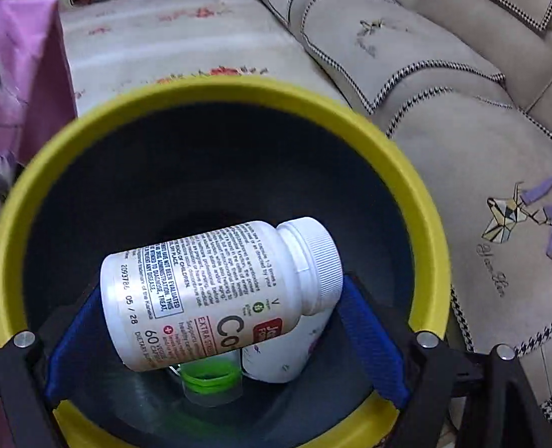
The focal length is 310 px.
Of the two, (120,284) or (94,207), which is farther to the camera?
(94,207)

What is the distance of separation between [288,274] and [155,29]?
5.012 feet

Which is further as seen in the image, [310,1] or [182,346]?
[310,1]

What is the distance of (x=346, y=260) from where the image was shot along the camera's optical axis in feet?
0.671

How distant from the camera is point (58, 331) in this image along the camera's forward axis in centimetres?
6.6

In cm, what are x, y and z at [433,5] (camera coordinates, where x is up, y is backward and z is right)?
(89.2, -95.0, 72.9)

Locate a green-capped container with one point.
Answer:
[210, 383]

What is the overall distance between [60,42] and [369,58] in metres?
0.743

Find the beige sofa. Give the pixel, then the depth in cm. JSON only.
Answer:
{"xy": [454, 78], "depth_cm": 64.2}

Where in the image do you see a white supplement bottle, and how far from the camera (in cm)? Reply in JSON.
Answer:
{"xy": [217, 288], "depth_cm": 9.3}

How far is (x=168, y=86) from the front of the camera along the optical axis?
17.7cm

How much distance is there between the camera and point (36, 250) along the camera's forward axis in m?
0.130

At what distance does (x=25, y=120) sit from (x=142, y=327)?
216 mm

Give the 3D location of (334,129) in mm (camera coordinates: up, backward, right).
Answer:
(58, -186, 38)

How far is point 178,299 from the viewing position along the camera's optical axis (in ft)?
0.291

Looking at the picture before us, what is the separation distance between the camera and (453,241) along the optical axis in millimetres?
551

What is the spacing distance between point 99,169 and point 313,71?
3.437 feet

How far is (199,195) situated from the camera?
0.233 meters

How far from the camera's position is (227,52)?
1075 mm

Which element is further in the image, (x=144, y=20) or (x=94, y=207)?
(x=144, y=20)
